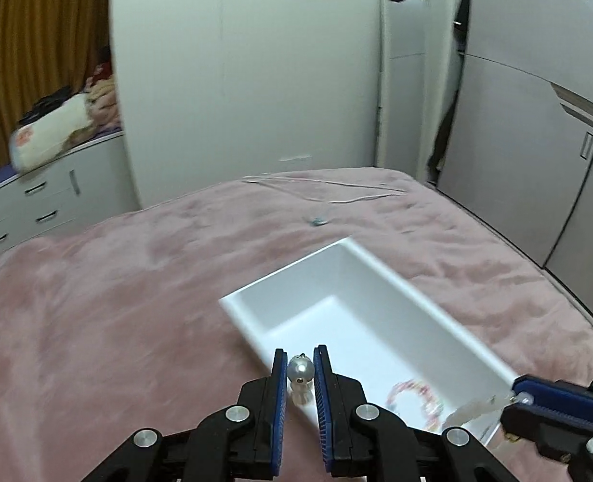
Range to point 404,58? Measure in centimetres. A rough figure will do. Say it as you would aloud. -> One hundred twenty-nine centimetres.
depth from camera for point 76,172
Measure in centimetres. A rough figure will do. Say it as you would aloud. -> One hundred ten centimetres.
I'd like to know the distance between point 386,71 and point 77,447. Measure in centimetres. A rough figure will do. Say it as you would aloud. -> One hundred sixty-nine centimetres.
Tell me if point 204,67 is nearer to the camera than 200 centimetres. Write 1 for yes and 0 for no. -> 1
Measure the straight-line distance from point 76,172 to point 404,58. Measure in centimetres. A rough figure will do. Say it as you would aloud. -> One hundred seventy-three centimetres.
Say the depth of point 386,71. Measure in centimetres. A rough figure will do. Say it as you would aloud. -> One hundred twenty-eight centimetres.
